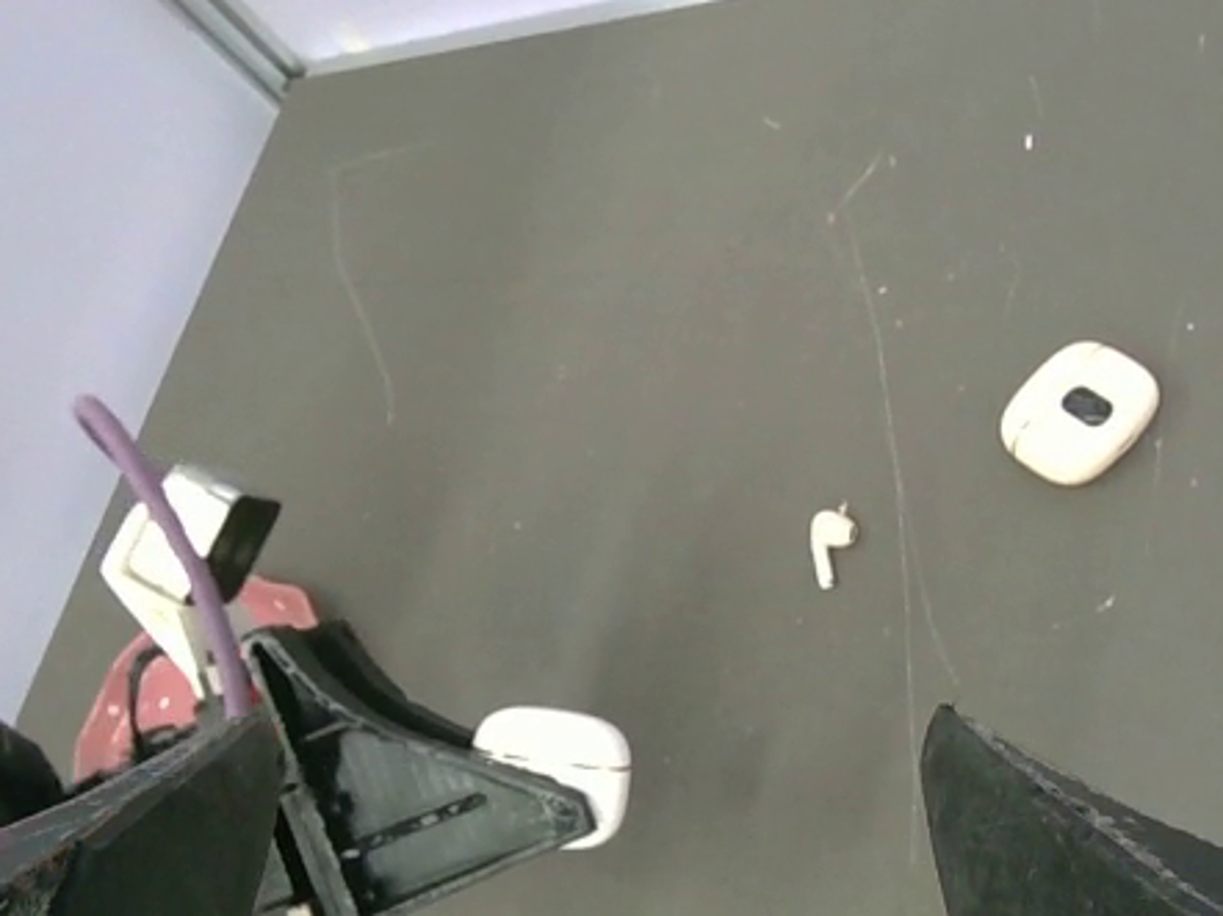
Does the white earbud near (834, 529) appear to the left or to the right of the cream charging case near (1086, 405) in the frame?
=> left
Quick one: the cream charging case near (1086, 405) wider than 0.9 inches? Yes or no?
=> yes
